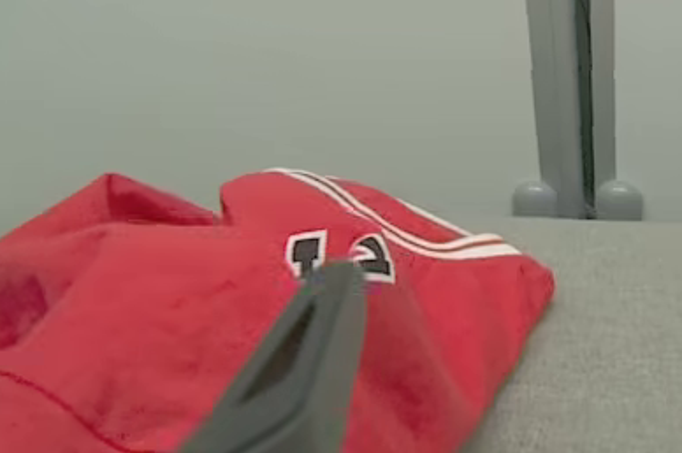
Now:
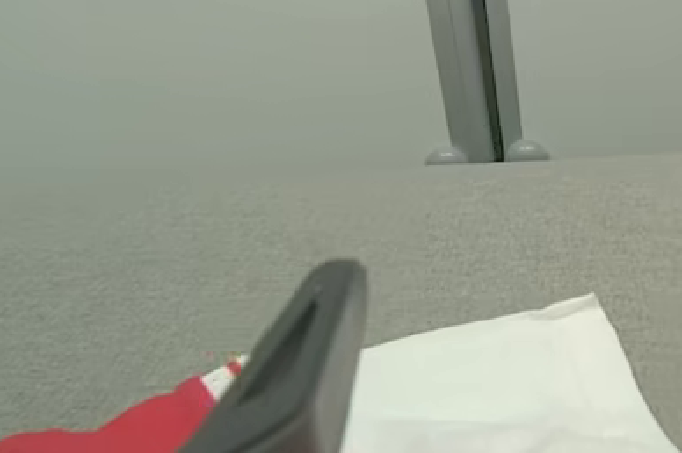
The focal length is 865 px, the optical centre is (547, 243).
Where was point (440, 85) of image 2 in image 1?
[533, 115]
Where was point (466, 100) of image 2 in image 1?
[560, 133]
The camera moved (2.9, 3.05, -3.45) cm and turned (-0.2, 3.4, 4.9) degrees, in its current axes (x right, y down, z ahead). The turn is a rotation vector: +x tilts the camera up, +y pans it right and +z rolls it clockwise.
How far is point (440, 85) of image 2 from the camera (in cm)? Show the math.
Match in image 1: (533, 115)
Lens distortion: small
Corrected for the turn = (533, 115) rotated by (0.2, -3.4, -4.9) degrees = (471, 115)
Disparity in x = 471 − 440 = 31 px
Pixels from centre = 471 − 547 = -76 px
Depth = (focal length × move right − pixels from centre × move ahead) ÷ disparity = (865 × 2.9 − (-76) × (-3.45)) ÷ 31 = (2508.5 − 262.2) ÷ 31 = 2246.3 ÷ 31 = 72.5 cm
